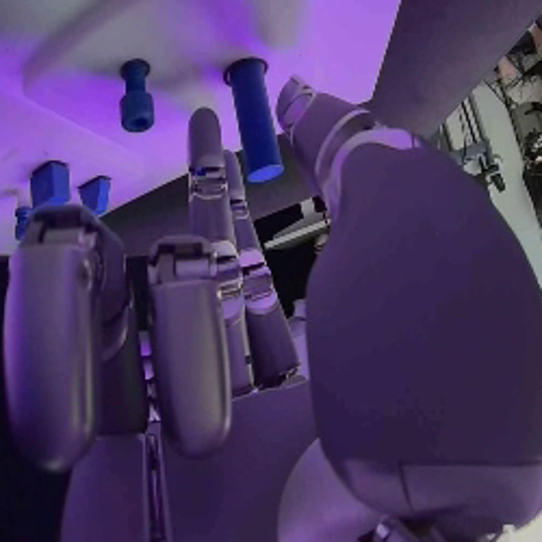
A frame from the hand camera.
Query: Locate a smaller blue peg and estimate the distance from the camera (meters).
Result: (139,94), 0.091 m
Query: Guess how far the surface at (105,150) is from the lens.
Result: 0.140 m
